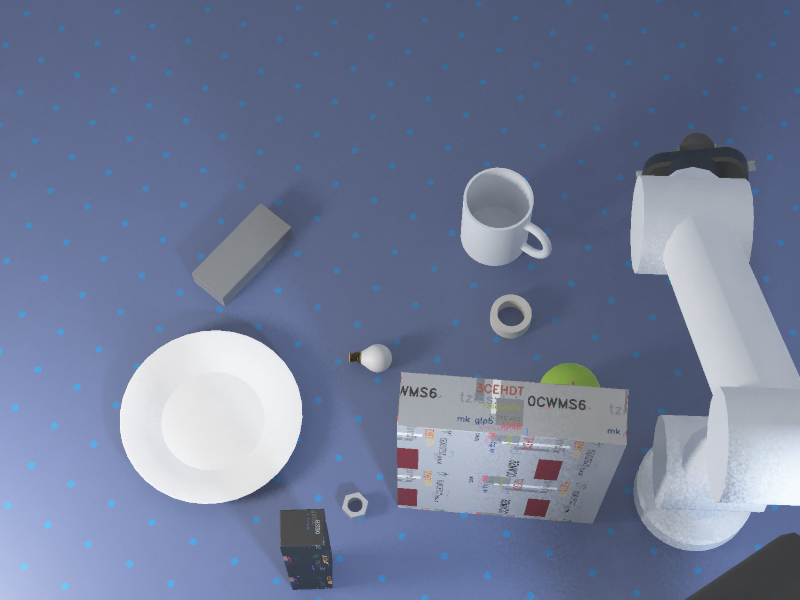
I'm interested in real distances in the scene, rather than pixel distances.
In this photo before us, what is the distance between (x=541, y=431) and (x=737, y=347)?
0.206 meters

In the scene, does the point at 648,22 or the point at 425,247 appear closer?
the point at 425,247

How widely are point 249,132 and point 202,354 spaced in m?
0.297

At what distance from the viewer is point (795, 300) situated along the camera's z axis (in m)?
1.811

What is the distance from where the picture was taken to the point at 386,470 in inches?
68.20

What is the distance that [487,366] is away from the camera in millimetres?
1780

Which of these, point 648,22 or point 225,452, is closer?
point 225,452

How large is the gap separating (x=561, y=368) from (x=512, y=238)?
0.529ft

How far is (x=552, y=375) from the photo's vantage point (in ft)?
5.629

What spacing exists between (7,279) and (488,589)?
26.12 inches

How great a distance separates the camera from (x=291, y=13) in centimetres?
196.5

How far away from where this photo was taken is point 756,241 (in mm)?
1841

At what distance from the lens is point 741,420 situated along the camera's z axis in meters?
1.259

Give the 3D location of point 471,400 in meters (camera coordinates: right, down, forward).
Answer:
(0.067, 0.094, 1.462)

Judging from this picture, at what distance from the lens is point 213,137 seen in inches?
74.65

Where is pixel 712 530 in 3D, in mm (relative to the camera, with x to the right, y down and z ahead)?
(334, 247, 1669)

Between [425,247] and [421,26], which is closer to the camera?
[425,247]
